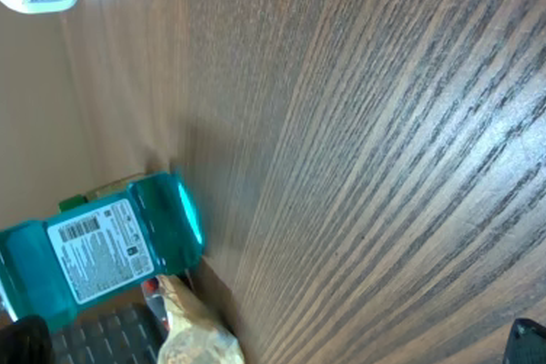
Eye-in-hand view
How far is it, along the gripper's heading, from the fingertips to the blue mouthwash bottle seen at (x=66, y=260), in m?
~0.185 meters
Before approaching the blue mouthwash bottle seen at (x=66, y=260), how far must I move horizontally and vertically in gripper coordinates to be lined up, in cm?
Left by 14.2 centimeters, then down by 11.5 centimeters
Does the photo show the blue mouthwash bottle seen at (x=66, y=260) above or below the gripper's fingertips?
Above
